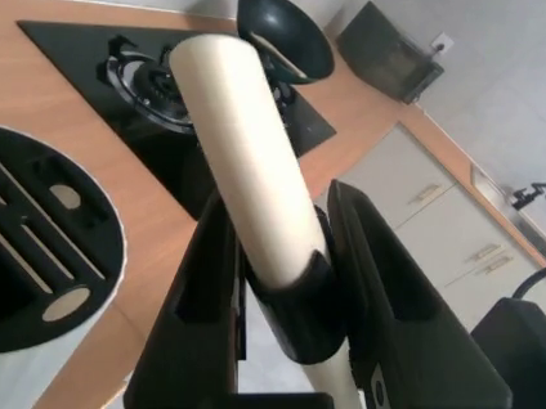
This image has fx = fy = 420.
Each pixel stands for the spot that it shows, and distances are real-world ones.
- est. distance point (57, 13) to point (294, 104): 566 mm
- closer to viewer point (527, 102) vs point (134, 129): point (134, 129)
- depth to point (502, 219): 1683 mm
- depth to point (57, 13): 719 mm
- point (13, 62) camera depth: 569 mm
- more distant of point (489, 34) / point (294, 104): point (489, 34)
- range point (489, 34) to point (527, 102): 327 mm
